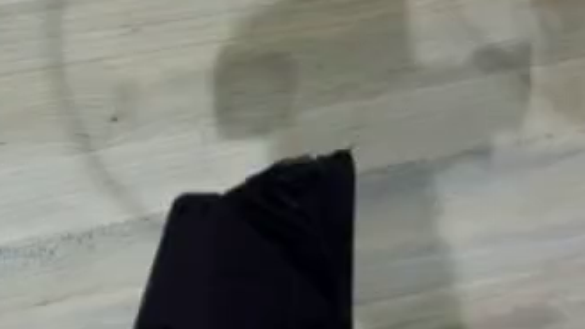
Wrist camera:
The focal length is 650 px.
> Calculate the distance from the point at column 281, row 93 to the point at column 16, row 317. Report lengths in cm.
about 21.7cm
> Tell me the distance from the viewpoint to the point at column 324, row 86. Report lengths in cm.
about 39.4cm
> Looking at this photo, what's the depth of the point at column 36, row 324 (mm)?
about 431mm
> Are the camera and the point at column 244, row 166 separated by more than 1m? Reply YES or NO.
NO
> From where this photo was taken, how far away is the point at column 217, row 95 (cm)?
about 39.3cm
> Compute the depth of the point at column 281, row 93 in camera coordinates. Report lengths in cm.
about 39.4cm
